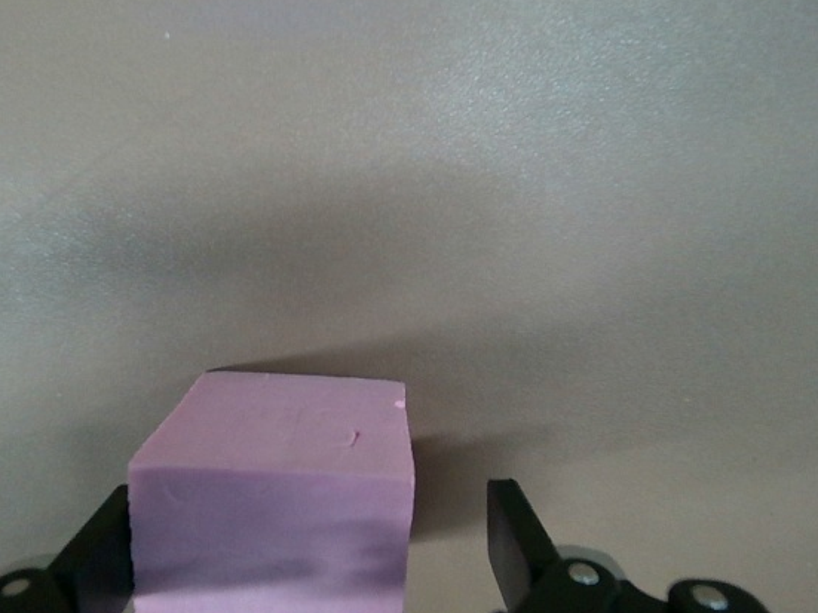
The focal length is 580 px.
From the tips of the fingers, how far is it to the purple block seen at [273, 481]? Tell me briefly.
From the end effector fingertips to the purple block seen at [273, 481] it is 0.046m.
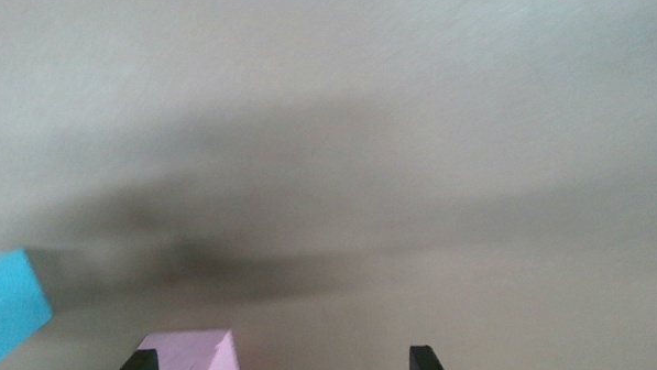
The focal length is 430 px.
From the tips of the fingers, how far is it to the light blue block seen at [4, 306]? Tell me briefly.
From the end effector fingertips to the light blue block seen at [4, 306] it is 0.212m.
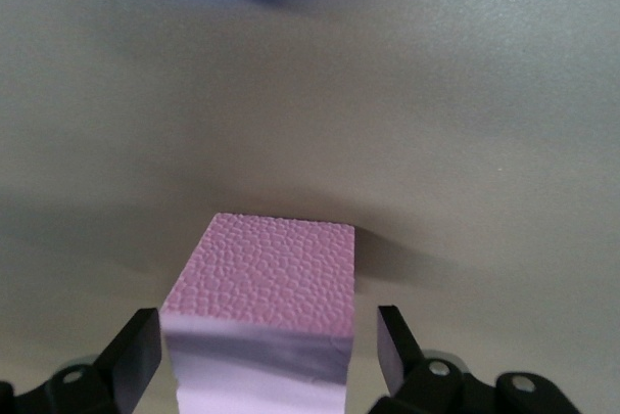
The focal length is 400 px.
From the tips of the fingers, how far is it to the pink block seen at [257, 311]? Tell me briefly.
From the end effector fingertips to the pink block seen at [257, 311] it is 0.043m.
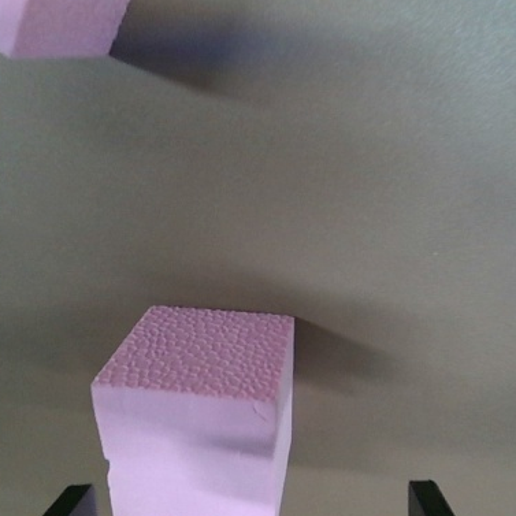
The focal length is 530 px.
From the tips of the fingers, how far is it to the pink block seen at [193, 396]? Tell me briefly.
From the end effector fingertips to the pink block seen at [193, 396] it is 0.035m.
